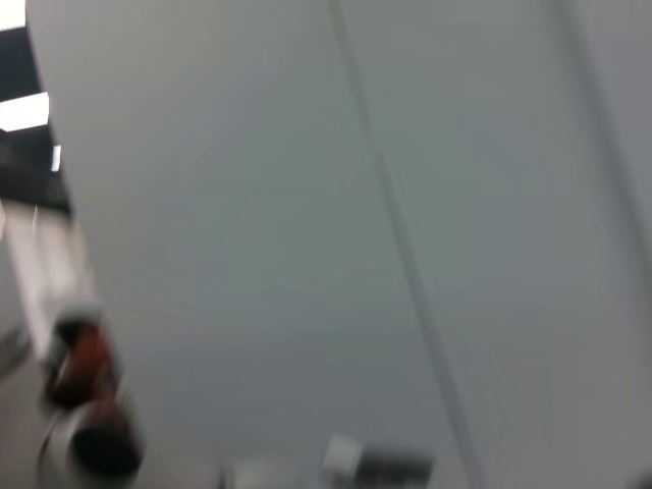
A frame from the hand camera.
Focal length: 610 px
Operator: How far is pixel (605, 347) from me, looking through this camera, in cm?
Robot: ~80.7 cm
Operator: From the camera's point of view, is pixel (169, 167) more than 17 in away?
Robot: yes
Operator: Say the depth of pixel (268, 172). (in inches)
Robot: ~31.7 in
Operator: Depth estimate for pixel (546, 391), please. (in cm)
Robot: ~81.9 cm
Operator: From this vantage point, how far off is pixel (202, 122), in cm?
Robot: ~80.4 cm
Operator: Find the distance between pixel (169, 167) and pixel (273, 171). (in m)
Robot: ~0.137 m
